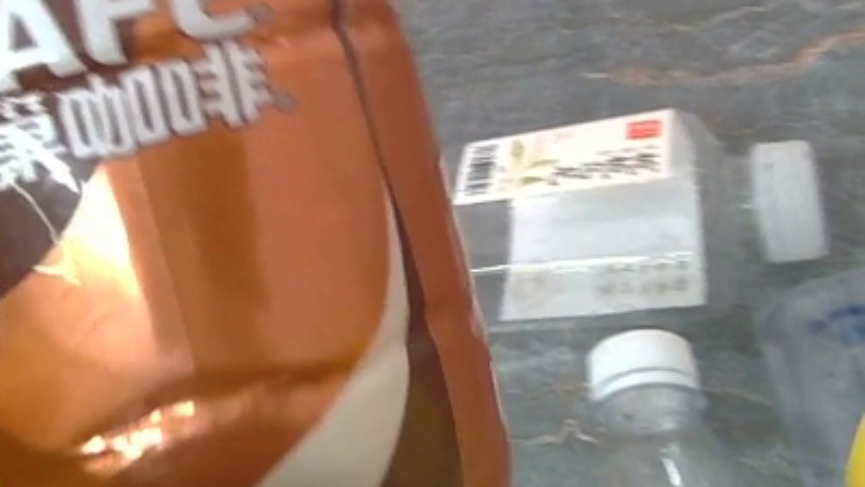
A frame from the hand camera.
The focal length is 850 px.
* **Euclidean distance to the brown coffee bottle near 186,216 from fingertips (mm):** 38
